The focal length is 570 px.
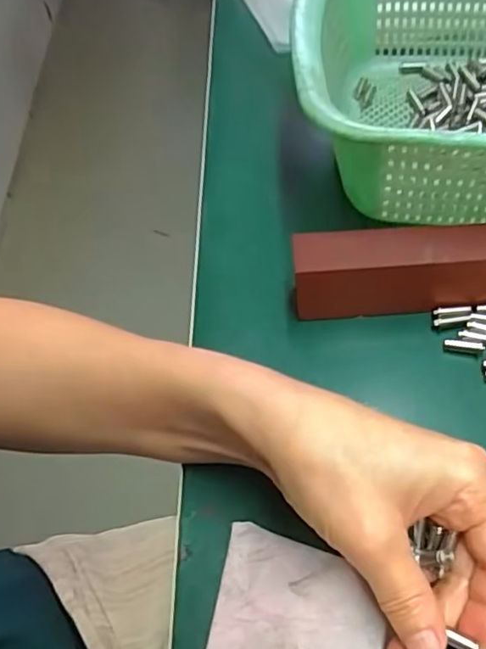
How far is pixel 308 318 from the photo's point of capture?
310mm

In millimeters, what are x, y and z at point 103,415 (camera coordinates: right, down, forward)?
(-56, 42, 261)

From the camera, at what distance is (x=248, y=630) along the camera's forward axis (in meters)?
0.21

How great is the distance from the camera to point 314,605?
0.21 m

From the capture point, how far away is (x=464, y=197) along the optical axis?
0.30m

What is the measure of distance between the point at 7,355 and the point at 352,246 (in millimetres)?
167

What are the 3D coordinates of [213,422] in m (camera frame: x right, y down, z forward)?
(-0.009, 0.040, 0.225)

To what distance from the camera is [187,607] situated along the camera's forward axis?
22.6cm

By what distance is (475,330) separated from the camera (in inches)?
11.30

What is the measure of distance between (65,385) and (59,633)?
0.643ft

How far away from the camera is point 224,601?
22.1cm

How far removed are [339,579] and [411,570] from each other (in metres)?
0.05

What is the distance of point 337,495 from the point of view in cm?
18.3

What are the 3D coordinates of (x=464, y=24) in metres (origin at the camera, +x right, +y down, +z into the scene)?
(0.165, -0.212, 0.422)

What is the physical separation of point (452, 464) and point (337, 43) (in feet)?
1.08

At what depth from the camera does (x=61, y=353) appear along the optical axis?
0.880ft
